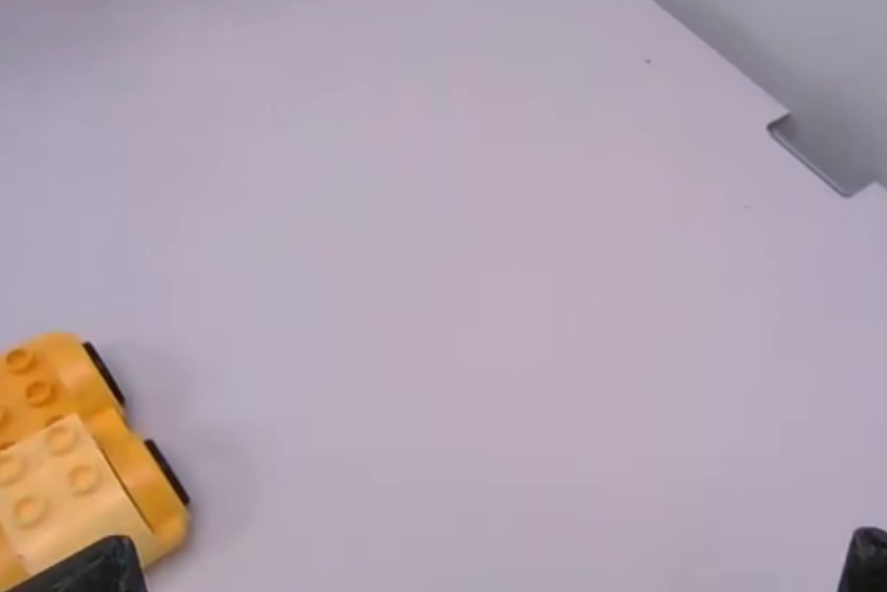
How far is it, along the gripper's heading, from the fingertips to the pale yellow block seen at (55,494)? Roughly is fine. Close to 95 millimeters.
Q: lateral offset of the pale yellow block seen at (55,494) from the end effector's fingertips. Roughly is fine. Close to 130 millimeters to the left.
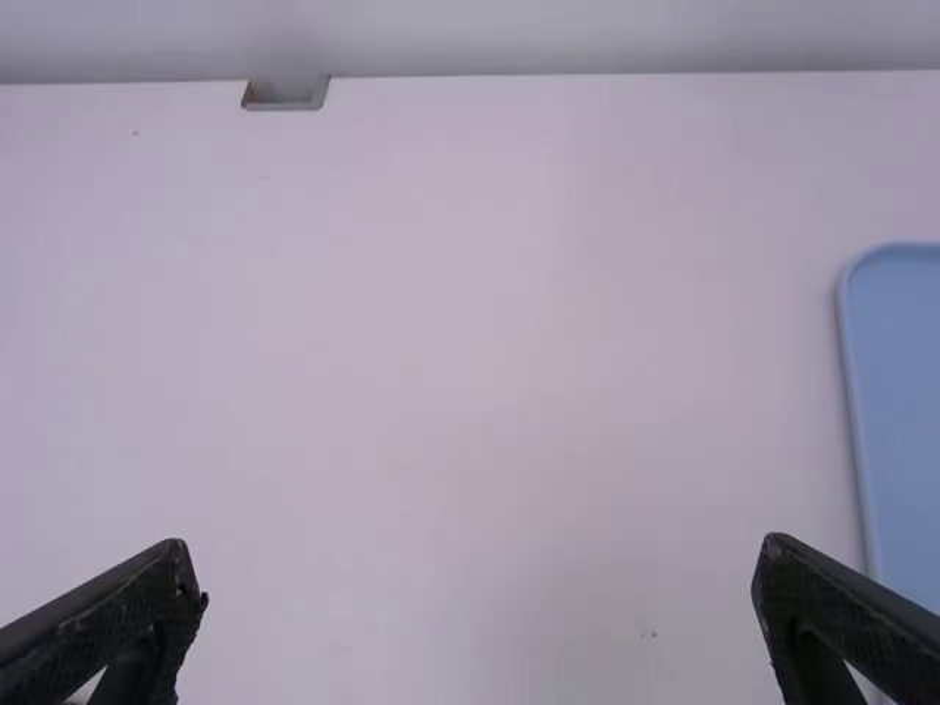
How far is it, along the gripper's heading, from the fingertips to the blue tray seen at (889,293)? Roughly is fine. Close to 220 millimeters.
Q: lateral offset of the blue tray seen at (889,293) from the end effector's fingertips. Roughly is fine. Close to 221 millimeters to the right.
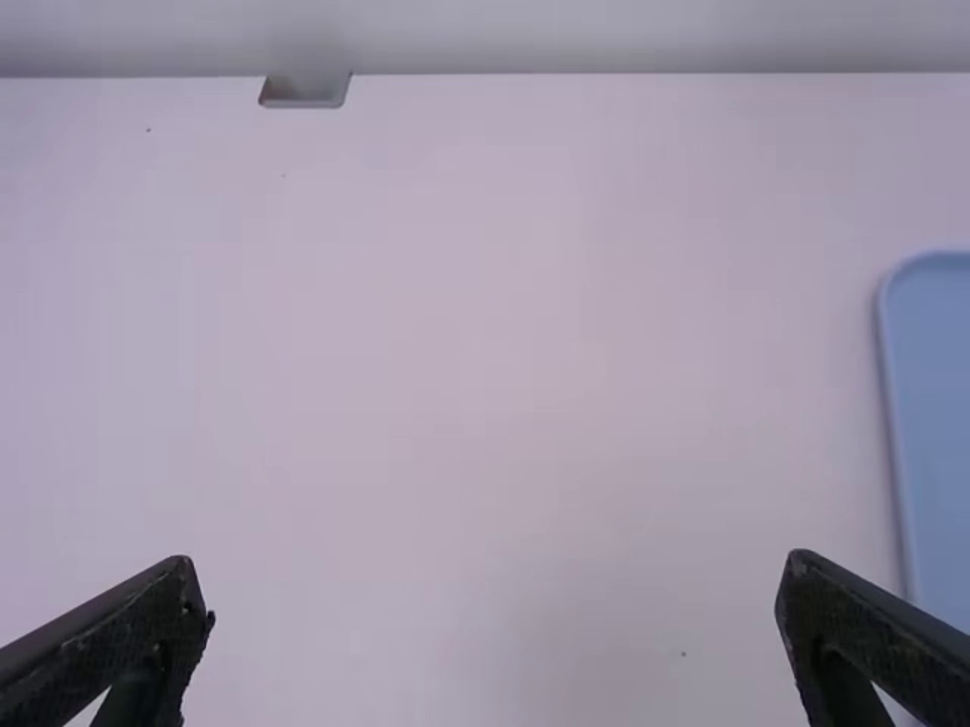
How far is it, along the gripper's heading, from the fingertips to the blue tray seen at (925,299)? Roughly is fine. Close to 221 millimeters.
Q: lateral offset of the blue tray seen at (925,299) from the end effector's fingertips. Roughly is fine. Close to 225 millimeters to the right.
